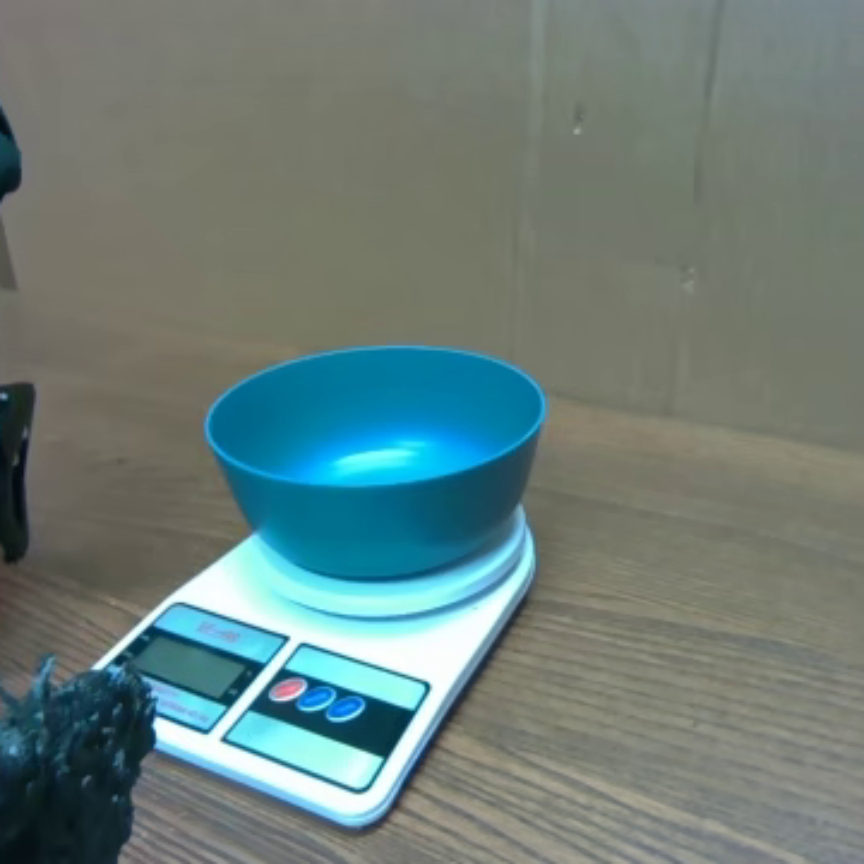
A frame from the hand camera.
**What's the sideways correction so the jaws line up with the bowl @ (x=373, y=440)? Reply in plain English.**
Probably 10.0 cm left.

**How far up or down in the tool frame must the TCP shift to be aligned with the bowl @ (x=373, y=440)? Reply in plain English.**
The up/down move of the end effector in its own frame that lines it up with the bowl @ (x=373, y=440) is 13.2 cm down.

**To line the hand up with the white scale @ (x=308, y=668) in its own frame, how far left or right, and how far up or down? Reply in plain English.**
The gripper should go 10.0 cm left and 16.6 cm down.

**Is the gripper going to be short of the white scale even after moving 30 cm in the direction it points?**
No

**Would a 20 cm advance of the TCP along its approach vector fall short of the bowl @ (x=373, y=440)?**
Yes

